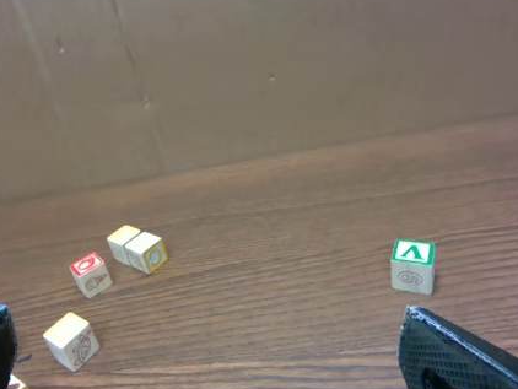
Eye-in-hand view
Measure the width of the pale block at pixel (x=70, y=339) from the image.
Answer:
around 1.4 in
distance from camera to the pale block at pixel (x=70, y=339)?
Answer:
around 12.7 in
